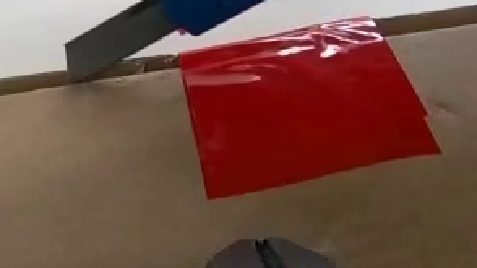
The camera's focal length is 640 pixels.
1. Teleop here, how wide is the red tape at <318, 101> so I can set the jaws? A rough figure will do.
5 cm.
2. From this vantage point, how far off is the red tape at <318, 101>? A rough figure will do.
14 cm.
